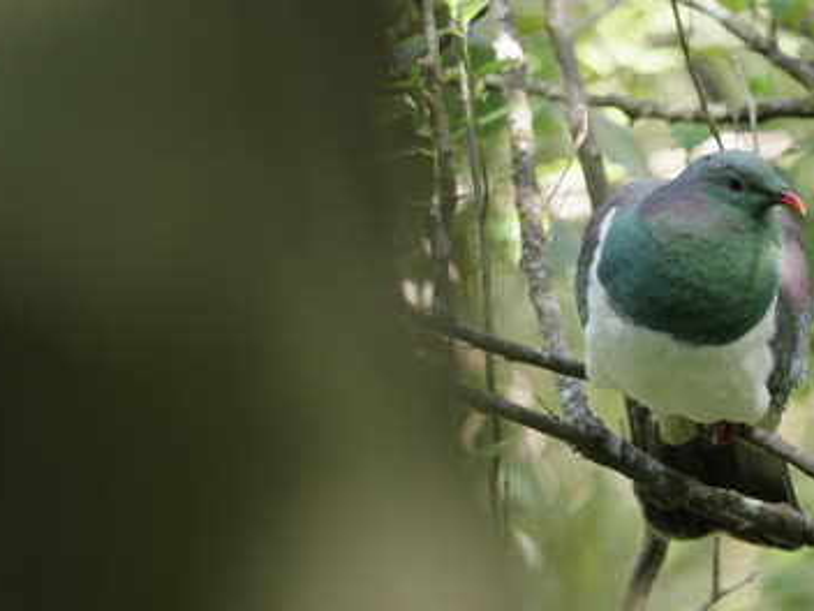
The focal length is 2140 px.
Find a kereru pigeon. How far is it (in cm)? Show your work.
Location: (701, 322)
Edge pixels: (697, 160), (706, 531)
Size in the image = √((706 − 697)² + (531 − 160)²) = 371 px
Physical size ≈ 30.9 cm
Distance from the camera = focal length × physical size ÷ size in the image = 2140 × 30.9 ÷ 371 = 178.2 cm
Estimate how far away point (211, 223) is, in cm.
86.1
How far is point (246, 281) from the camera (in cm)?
86.4
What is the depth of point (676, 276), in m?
1.766
